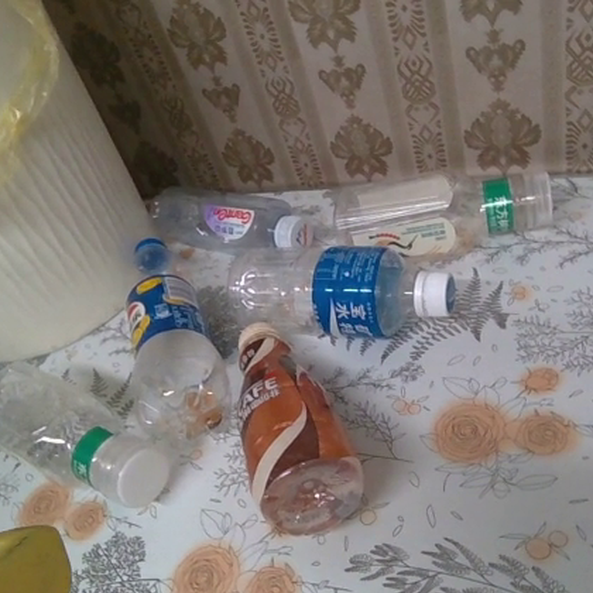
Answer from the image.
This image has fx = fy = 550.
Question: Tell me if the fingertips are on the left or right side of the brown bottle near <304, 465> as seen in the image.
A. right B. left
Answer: A.

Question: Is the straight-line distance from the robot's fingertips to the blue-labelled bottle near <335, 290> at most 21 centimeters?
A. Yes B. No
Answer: B.

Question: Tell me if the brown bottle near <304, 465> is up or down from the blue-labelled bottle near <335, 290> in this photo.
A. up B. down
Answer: B.

